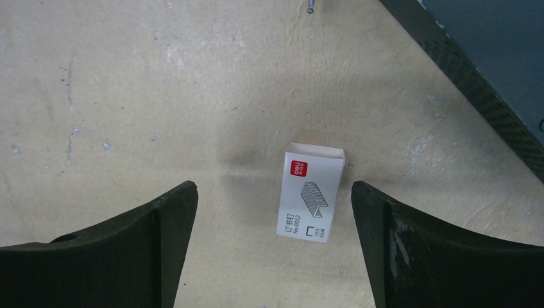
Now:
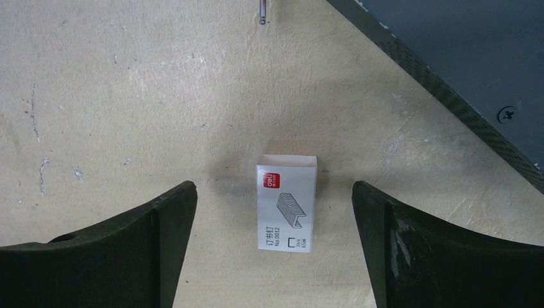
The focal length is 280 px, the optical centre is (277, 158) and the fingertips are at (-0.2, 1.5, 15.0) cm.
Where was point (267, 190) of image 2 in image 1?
[293, 177]
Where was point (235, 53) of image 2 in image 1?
[275, 40]
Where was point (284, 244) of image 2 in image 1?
[302, 232]
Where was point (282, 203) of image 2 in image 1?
[306, 191]
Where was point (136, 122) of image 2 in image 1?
[169, 99]
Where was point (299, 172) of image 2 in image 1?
[327, 163]
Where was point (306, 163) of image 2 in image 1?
[334, 155]
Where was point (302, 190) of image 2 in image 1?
[327, 181]
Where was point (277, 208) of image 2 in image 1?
[300, 197]
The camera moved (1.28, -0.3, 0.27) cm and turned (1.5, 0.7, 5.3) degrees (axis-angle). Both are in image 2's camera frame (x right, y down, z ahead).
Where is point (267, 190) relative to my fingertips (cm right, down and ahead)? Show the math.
Match in image 1: (293, 177)
Lens distortion: small
With the camera's turn undone = (293, 177) rotated by (-1.5, -0.7, -5.3) degrees = (292, 183)
Shift in x = 292 − 267 = 25 px
Pixels from centre = 292 − 277 = 15 px
Depth = (focal length × move right − pixels from centre × move ahead) ÷ shift = (280 × 1.28 − 15 × 0.27) ÷ 25 = (358.4 − 4.05) ÷ 25 = 354.35 ÷ 25 = 14.2 cm
Right of the camera = (x − centre x) × depth ÷ focal length = (267 − 277) × 14.2 ÷ 280 = -0.5 cm
Down from the camera = (y − centre y) × depth ÷ focal length = (190 − 158) × 14.2 ÷ 280 = 1.6 cm
Offset = (right, down, depth) − fingertips = (-0.5, 1.6, 14.2) − (-0.2, 1.5, 15.0) = (-0.3, 0.1, -0.8) cm
If I closed now, would that point be between the fingertips? yes
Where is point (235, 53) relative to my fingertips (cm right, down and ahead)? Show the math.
Match in image 1: (275, 40)
Lens distortion: small
With the camera's turn undone = (275, 40) rotated by (-1.5, -0.7, -5.3) degrees = (261, 49)
Shift in x = 261 − 235 = 26 px
Pixels from centre = 261 − 277 = -16 px
Depth = (focal length × move right − pixels from centre × move ahead) ÷ shift = (280 × 1.28 − (-16) × 0.27) ÷ 26 = (358.4 − (-4.32)) ÷ 26 = 362.72 ÷ 26 = 14.0 cm
Right of the camera = (x − centre x) × depth ÷ focal length = (235 − 277) × 14.0 ÷ 280 = -2.1 cm
Down from the camera = (y − centre y) × depth ÷ focal length = (53 − 158) × 14.0 ÷ 280 = -5.2 cm
Offset = (right, down, depth) − fingertips = (-2.1, -5.2, 14.0) − (-0.2, 1.5, 15.0) = (-1.9, -6.7, -1.0) cm
If I closed now, would that point be between the fingertips? no
